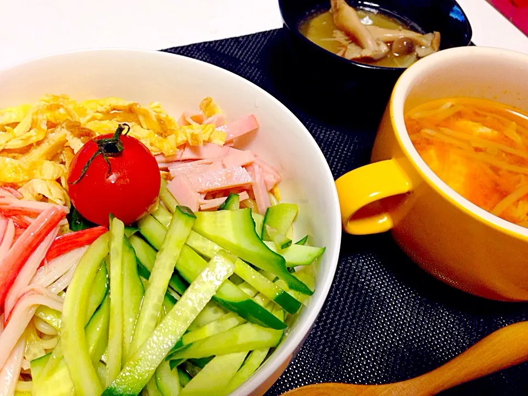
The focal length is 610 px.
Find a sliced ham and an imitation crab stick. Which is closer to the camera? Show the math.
Sliced ham: pixel (220, 179), depth ≈ 21.7 cm
Imitation crab stick: pixel (28, 271), depth ≈ 18.6 cm
Compare the depths: 18.6 < 21.7
Closer to the camera: imitation crab stick
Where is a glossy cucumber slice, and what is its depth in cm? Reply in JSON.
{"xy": [116, 302], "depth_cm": 17.9}
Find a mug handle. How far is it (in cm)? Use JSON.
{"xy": [370, 193], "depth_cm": 18.9}
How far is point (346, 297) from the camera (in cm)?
21.9
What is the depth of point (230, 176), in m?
0.218
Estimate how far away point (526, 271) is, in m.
0.186
